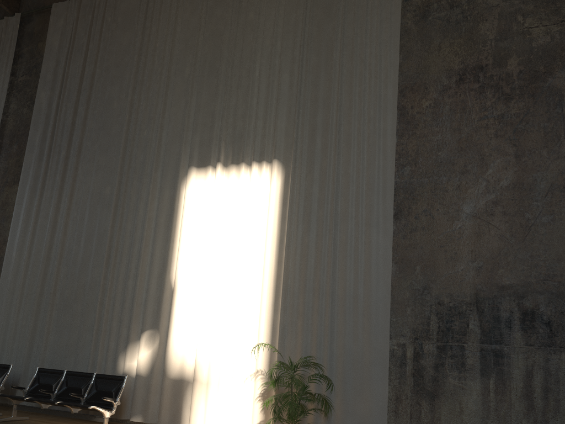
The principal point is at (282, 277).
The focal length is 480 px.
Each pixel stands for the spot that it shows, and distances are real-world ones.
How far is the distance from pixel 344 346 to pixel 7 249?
7212 millimetres

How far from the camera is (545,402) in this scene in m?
5.99

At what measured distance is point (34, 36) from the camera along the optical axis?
36.4ft

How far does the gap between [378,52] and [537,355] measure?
16.5 ft

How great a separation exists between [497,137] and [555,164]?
85 cm

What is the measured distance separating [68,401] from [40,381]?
814 mm

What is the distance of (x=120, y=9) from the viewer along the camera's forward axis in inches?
392

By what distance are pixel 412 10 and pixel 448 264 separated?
4186 millimetres

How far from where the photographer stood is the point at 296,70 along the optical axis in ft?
26.6

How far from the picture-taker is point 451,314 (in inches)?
260

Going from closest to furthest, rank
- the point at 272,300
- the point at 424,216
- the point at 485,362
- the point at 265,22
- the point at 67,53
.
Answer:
the point at 485,362, the point at 424,216, the point at 272,300, the point at 265,22, the point at 67,53

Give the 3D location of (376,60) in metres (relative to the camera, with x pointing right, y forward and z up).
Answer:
(1.46, 7.58, 3.39)

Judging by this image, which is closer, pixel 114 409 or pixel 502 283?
pixel 502 283

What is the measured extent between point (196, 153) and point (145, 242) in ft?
5.94

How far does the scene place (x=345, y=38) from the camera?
7.90 meters

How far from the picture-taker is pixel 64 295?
9028 millimetres

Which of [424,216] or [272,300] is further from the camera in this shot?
[272,300]

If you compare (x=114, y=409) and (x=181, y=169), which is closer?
(x=114, y=409)

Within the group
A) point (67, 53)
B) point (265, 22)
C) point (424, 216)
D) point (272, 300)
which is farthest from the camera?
point (67, 53)

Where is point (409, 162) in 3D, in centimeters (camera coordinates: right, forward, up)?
(189, 724, 172)

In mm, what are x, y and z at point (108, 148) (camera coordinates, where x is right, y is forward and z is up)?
(-3334, 9317, 2484)

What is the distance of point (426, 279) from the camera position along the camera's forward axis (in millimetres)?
6812

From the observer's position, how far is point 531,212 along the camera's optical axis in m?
6.48
